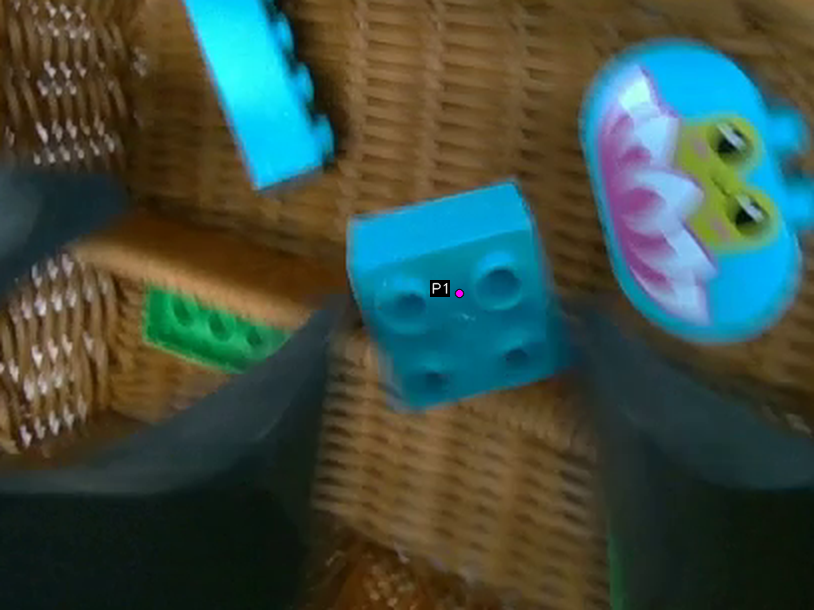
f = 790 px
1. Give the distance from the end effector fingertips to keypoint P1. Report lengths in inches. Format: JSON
{"answer_in": 0.3}
